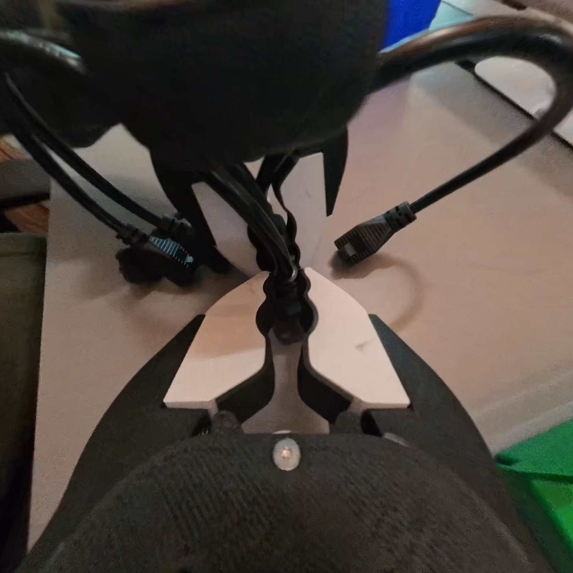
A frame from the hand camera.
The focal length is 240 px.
Give me the depth of point (x=384, y=170). Report lengths in inches. Number only.
11
Estimate the distance from the camera to point (x=60, y=392). Report lengths in inches. Number only.
8
Point (x=43, y=513) — depth in inches? Number only.
6
